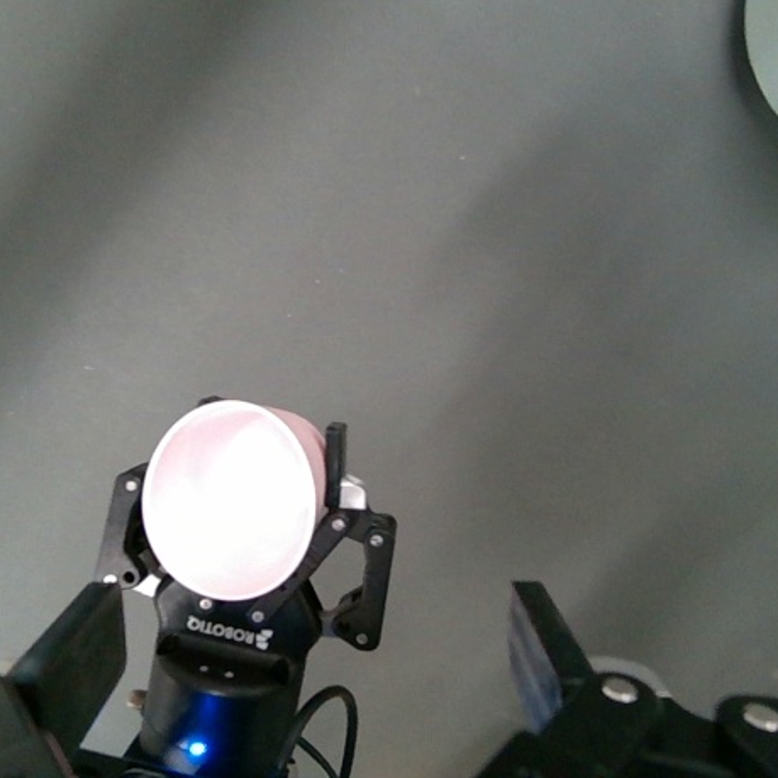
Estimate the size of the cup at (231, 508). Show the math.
Real size ≈ 8.2 cm
Edge pixels: (210, 598), (256, 405)
Size in the image = √((256 − 210)² + (598 − 405)²) = 198 px
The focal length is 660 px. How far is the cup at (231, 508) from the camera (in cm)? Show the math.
Depth = focal length × real size / size in the image = 660 × 8.2 / 198 = 27.3 cm
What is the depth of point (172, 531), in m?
0.283
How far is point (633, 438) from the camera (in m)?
0.624
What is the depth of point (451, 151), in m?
0.554
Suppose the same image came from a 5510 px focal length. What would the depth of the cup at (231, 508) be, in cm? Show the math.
Depth = focal length × real size / size in the image = 5510 × 8.2 / 198 = 228.2 cm
